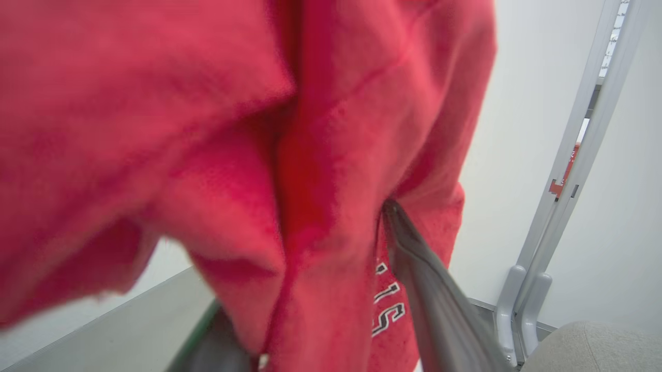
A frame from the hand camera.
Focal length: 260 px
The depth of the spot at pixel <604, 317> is 63.0 cm.
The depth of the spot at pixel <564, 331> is 41.3 cm.
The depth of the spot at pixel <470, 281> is 78.0 cm.
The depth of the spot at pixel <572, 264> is 64.6 cm.
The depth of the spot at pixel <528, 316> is 70.2 cm.
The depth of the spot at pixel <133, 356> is 60.5 cm.
